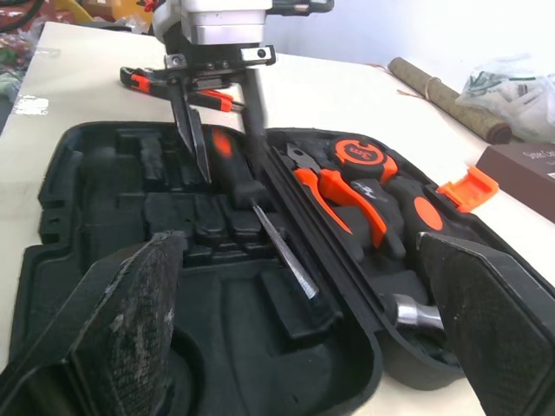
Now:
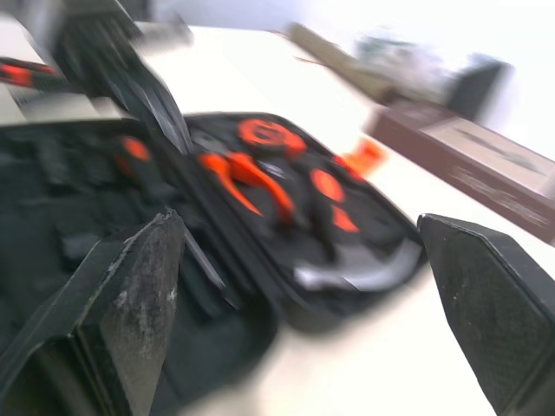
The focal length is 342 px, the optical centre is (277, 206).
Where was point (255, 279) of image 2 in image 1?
[343, 303]
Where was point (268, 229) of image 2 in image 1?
[361, 251]
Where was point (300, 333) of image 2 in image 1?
[389, 379]
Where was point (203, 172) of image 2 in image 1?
[293, 184]
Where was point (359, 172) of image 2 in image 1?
[463, 203]
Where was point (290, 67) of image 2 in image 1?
[386, 98]
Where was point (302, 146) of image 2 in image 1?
[396, 168]
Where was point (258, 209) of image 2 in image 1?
[349, 229]
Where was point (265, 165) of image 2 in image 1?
[359, 185]
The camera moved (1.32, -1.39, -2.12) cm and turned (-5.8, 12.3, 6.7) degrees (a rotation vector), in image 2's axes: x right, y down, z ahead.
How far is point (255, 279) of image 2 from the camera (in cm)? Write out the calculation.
Match in image 1: (343, 303)
Lens distortion: small
Corrected for the turn = (343, 303) rotated by (5.8, -12.3, -6.7) degrees = (277, 261)
Parallax in x = 277 − 255 = 22 px
Pixels from centre = 277 − 277 = 0 px
Depth = (focal length × move right − pixels from centre × move ahead) / parallax = (342 × 1.32 − 0 × (-2.12)) / 22 = (451.44 − 0) / 22 = 451.44 / 22 = 20.5 cm
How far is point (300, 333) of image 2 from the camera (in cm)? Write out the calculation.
Match in image 1: (389, 379)
Lens distortion: small
Corrected for the turn = (389, 379) rotated by (5.8, -12.3, -6.7) degrees = (325, 322)
Parallax in x = 325 − 300 = 25 px
Pixels from centre = 325 − 277 = 48 px
Depth = (focal length × move right − pixels from centre × move ahead) / parallax = (342 × 1.32 − 48 × (-2.12)) / 25 = (451.44 − (-101.76)) / 25 = 553.2 / 25 = 22.1 cm
